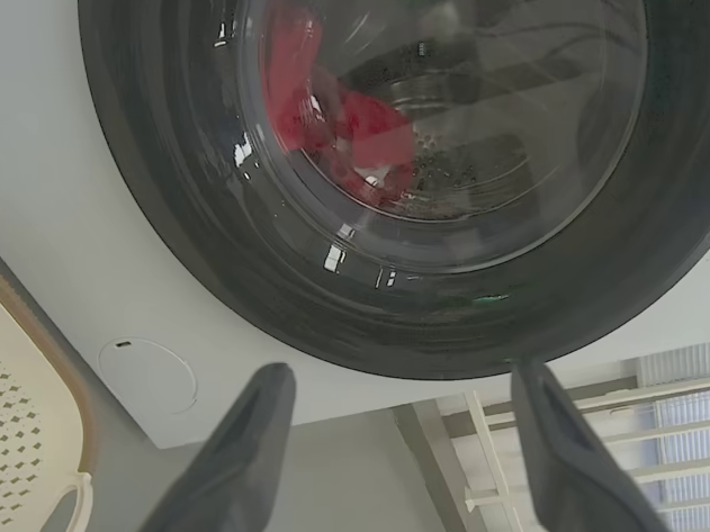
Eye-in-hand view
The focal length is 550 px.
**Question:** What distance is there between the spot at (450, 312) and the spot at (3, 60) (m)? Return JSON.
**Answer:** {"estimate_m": 0.401}

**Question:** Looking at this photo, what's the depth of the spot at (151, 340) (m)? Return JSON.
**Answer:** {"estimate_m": 0.563}

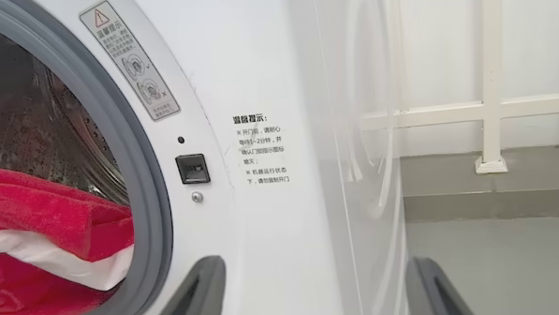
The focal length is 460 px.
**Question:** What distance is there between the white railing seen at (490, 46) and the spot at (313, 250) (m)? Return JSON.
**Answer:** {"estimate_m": 0.812}

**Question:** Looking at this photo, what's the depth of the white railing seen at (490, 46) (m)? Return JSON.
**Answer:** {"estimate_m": 0.937}

